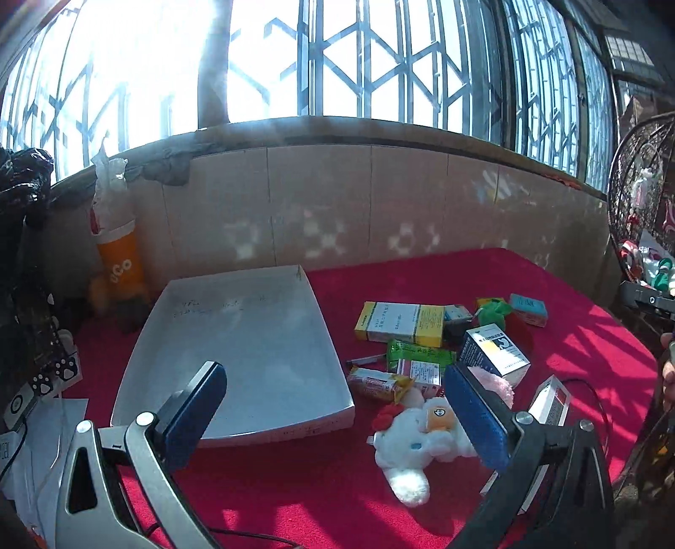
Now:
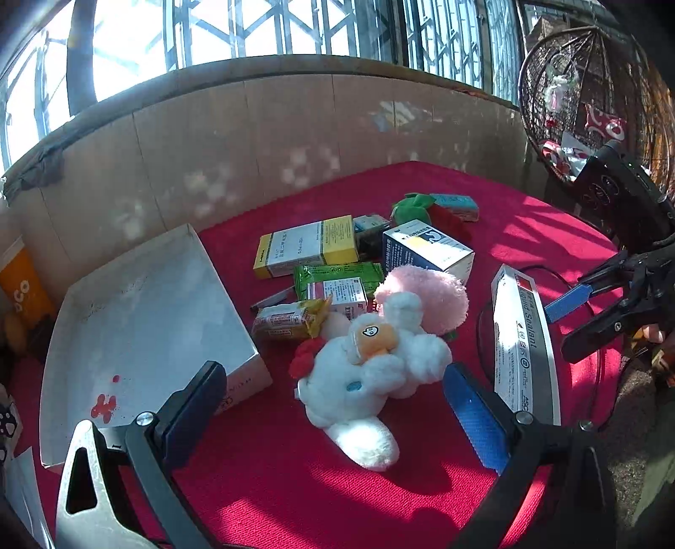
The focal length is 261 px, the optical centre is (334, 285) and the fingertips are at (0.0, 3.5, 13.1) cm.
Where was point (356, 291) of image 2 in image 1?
[434, 375]
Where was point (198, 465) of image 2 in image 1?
[274, 473]
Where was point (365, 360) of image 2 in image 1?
[429, 431]
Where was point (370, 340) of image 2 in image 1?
[438, 419]
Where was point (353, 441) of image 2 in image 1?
[402, 483]
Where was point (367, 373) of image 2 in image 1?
[427, 440]
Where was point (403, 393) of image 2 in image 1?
[445, 458]
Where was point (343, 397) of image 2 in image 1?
[405, 451]
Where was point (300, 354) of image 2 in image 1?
[383, 413]
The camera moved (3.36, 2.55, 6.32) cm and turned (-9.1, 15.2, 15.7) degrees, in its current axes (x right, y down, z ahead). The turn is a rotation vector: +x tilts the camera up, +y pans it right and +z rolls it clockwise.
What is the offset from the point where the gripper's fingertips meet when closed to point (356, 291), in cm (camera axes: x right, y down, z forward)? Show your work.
Match in image 1: (434, 375)
Lens distortion: too large to triangulate
Estimated depth ≈ 21.9 cm
Right of the camera = (x - centre x) × depth / focal length = (356 - 334) × 21.9 / 261 = 1.8 cm
Down from the camera = (y - centre y) × depth / focal length = (291 - 285) × 21.9 / 261 = 0.5 cm
From the fingertips = (right, down, depth) - fingertips = (1.8, 0.5, 21.9) - (0.0, 3.5, 13.1) = (1.8, -3.0, 8.8) cm
Between the fingers? no
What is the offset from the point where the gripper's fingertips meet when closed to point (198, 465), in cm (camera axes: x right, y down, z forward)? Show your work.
Match in image 1: (274, 473)
Lens distortion: too large to triangulate
Estimated depth ≈ 13.6 cm
Right of the camera ≈ -9.8 cm
Down from the camera ≈ 13.0 cm
From the fingertips = (right, down, depth) - fingertips = (-9.8, 13.0, 13.6) - (0.0, 3.5, 13.1) = (-9.8, 9.5, 0.5) cm
Between the fingers? no
